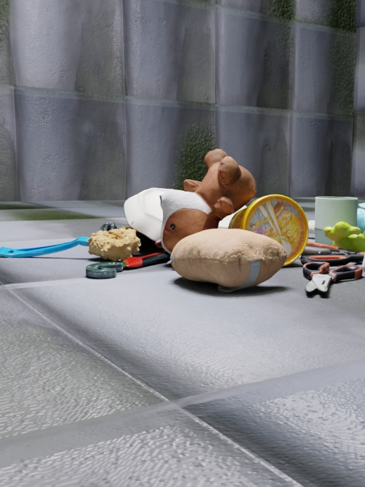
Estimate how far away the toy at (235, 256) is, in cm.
88.8
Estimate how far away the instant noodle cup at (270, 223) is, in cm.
105.9
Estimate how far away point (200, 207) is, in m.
0.95
